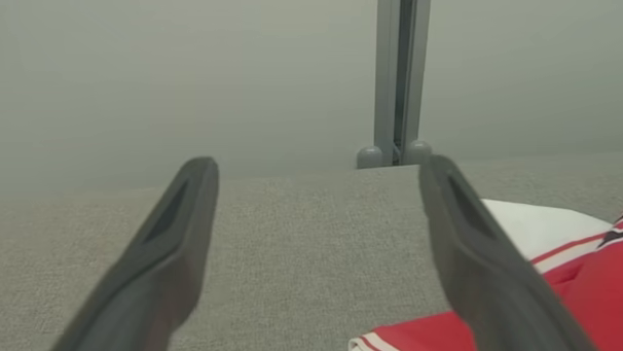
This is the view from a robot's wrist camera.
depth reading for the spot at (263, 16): 66.2cm.
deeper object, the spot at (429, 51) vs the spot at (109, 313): The spot at (429, 51).
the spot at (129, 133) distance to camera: 74.1cm.
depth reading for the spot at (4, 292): 35.4cm.
